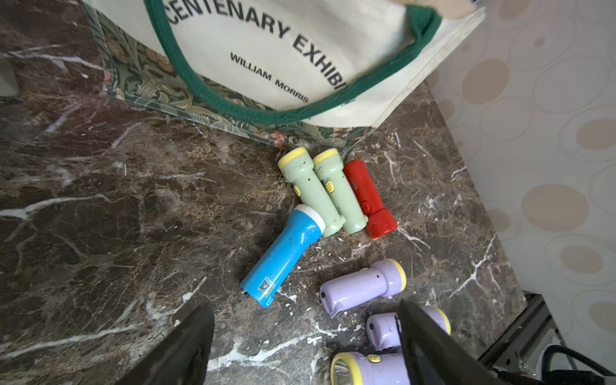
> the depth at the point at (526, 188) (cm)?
~53 cm.
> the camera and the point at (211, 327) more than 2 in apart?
Yes.
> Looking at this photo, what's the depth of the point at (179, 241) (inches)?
~9 in.
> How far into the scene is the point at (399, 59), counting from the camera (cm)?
~16 cm.
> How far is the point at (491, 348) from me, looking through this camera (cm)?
~39 cm.
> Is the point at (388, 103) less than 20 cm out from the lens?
No.
